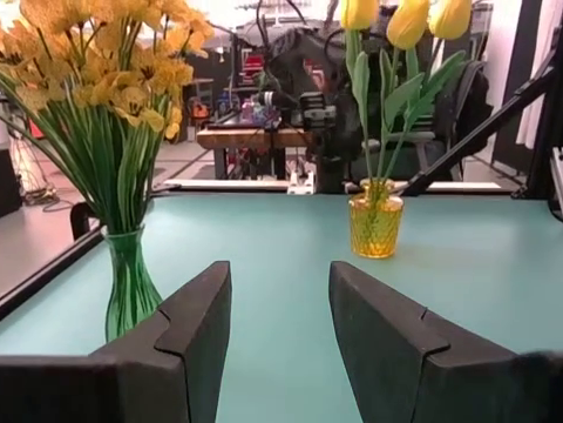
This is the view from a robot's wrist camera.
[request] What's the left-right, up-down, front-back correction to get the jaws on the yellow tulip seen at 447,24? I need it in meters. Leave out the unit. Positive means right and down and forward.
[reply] +0.178, -0.104, +0.306
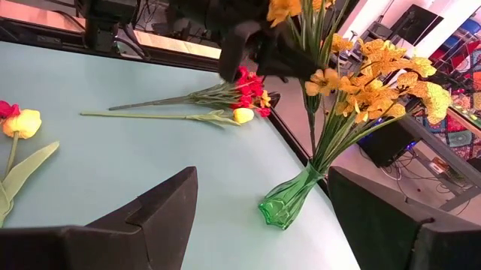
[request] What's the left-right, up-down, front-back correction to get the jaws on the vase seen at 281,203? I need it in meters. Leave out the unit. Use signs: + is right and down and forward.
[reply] +0.044, +0.170, +0.210
